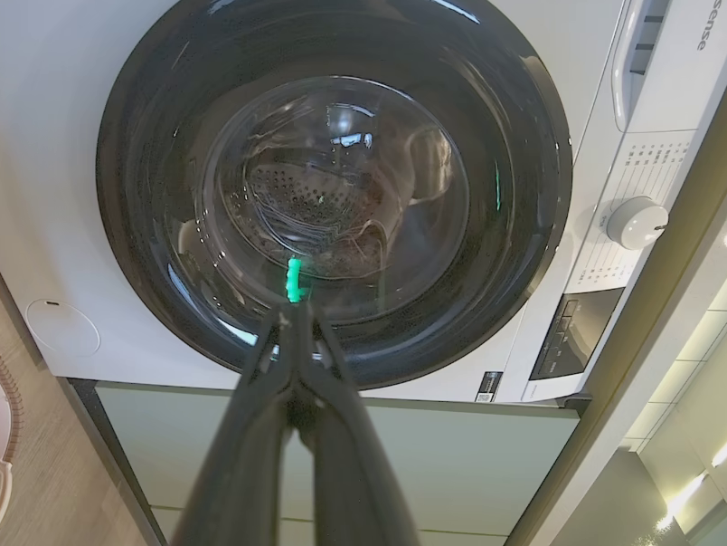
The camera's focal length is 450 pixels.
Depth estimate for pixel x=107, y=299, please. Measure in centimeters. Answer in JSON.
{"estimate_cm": 54.9}
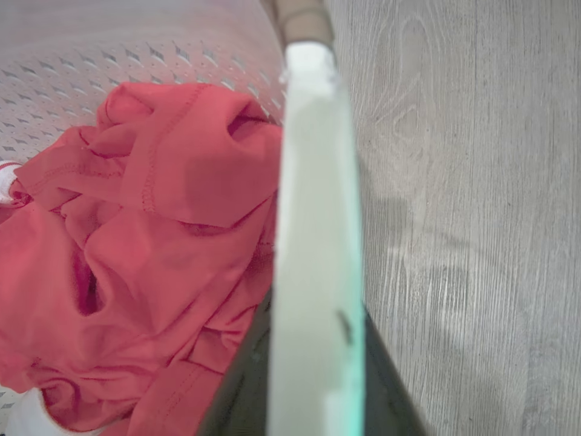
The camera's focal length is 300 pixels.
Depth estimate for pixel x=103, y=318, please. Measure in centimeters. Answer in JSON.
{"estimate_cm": 14.3}
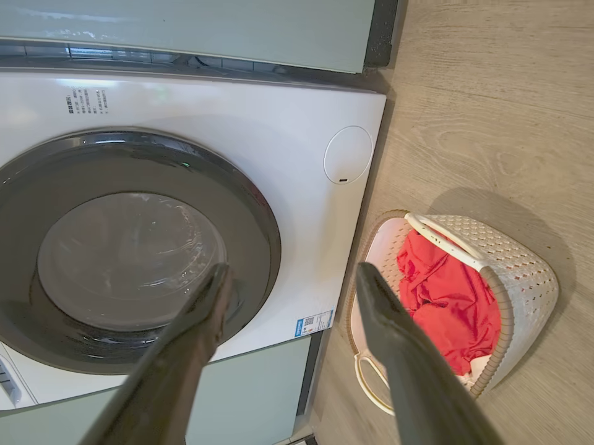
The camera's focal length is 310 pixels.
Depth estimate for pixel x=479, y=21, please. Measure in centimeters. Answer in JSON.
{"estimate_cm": 43.1}
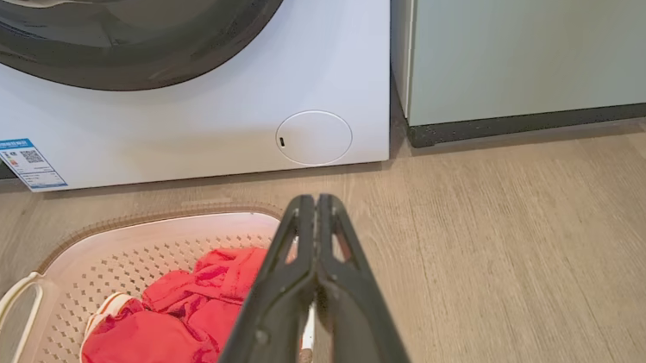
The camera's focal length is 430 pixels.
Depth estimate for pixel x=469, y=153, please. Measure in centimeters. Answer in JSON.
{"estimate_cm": 70.2}
